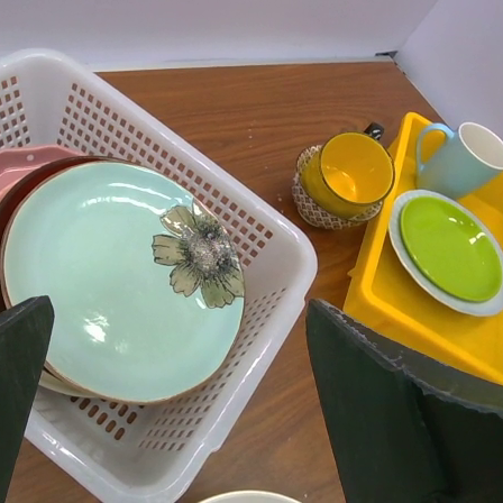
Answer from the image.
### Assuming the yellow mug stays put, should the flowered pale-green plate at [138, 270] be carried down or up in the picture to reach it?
up

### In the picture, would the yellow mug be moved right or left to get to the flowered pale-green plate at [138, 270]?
left

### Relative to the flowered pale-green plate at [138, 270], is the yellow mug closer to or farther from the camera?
farther

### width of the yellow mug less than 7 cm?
no

